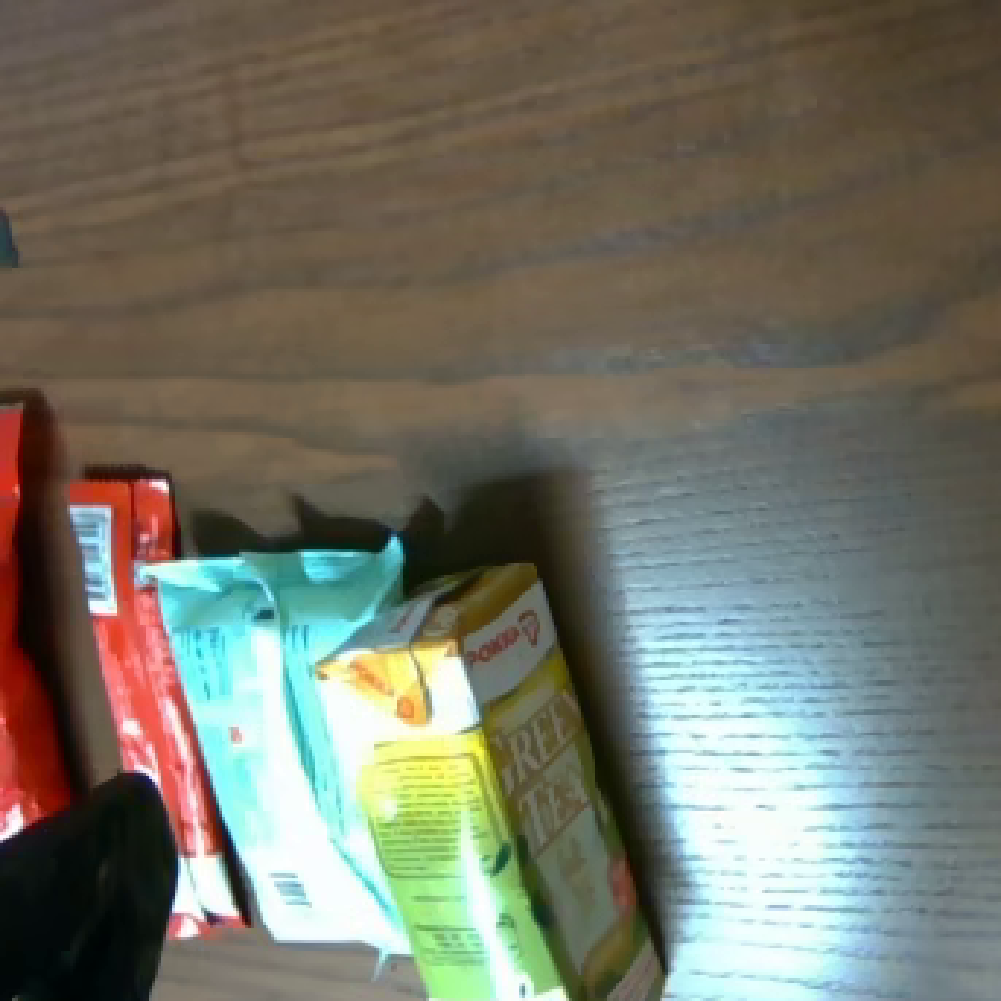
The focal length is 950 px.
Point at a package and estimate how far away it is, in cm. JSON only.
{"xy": [497, 836], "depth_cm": 21.2}
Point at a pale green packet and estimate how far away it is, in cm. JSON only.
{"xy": [264, 611], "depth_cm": 25.3}
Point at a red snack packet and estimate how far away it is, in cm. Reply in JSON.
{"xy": [121, 512], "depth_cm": 28.1}
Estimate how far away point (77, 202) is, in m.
0.266
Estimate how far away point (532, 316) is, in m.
0.240
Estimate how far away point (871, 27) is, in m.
0.205
